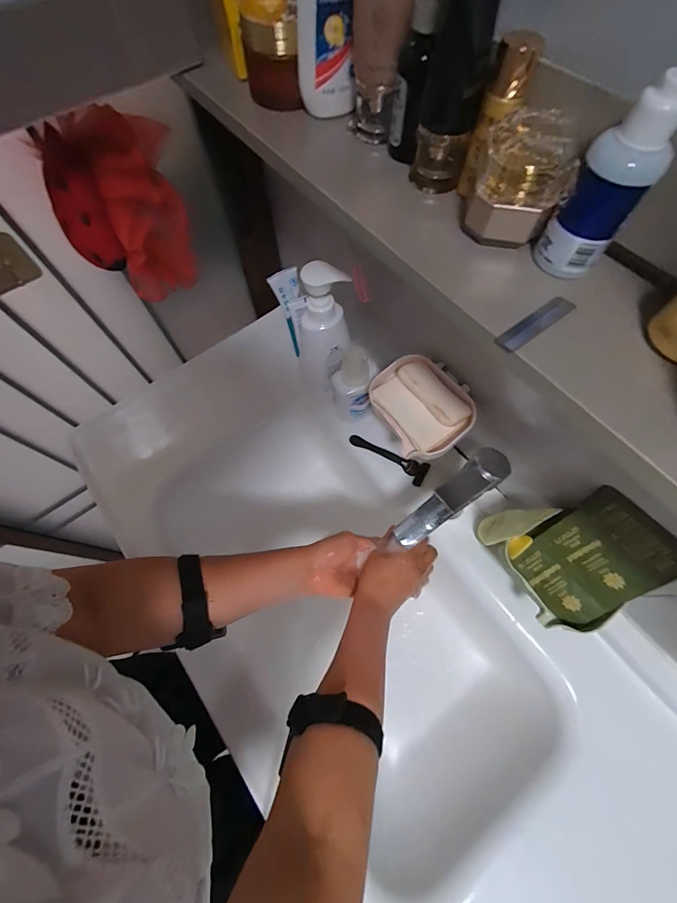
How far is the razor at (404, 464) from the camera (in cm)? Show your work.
Edges: (349, 441), (427, 473)
Actual span across the line of sight ≈ 13.8 cm
Apparent span = √((427 − 349)² + (473 − 441)²) = 84 px
Focal length ≈ 360 px
Distance = focal length × actual span / apparent span = 360 × 13.8 / 84 = 59.1 cm
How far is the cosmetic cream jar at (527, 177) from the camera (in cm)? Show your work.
Edges: (548, 108), (501, 247)
Actual span across the line of sight ≈ 9.0 cm
Apparent span = √((548 − 501)² + (247 − 108)²) = 147 px
Distance = focal length × actual span / apparent span = 360 × 9.0 / 147 = 22.0 cm
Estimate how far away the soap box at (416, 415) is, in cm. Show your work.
Edges: (392, 362), (451, 449)
Actual span across the line of sight ≈ 13.3 cm
Apparent span = √((451 − 392)² + (449 − 362)²) = 105 px
Distance = focal length × actual span / apparent span = 360 × 13.3 / 105 = 45.6 cm
